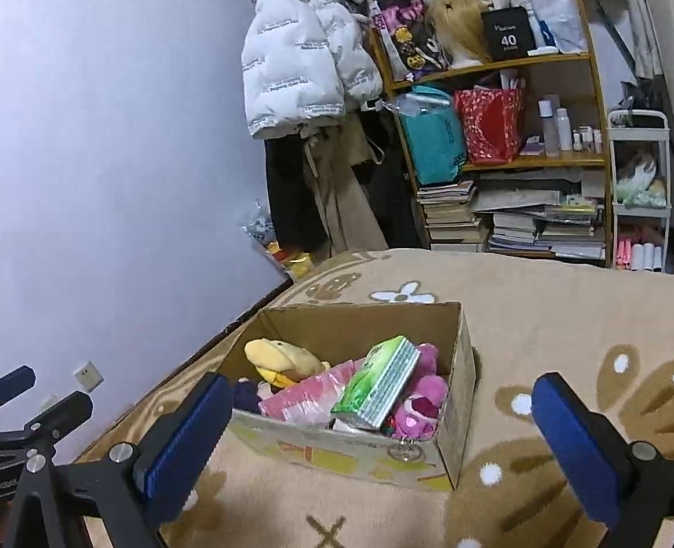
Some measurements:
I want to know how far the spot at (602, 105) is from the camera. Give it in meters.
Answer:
0.699 meters.
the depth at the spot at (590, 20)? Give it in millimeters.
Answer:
741 millimeters.
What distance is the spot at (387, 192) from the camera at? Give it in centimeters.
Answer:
134.3 centimeters.
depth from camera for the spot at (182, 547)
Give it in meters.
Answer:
0.279 meters.
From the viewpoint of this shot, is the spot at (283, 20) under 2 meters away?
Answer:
Yes.
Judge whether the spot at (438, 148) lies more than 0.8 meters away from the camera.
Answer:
Yes.
